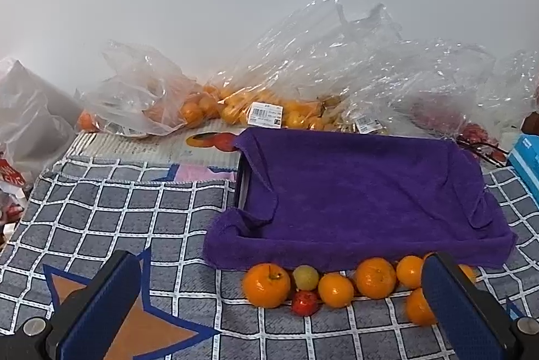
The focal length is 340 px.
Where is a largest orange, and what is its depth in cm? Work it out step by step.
Position in the image: (265, 283)
Edges: (242, 285), (290, 285)
Apparent span = 290 - 242 = 48 px
Real span ~ 4.3 cm
Depth = focal length * real span / apparent span = 340 * 4.3 / 48 = 30.5 cm
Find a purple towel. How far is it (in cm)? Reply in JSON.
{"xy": [332, 201], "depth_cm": 41.4}
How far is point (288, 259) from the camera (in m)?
0.32
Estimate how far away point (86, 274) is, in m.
0.29
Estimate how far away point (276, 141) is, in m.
0.47
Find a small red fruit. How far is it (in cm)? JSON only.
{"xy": [304, 303], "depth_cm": 28.4}
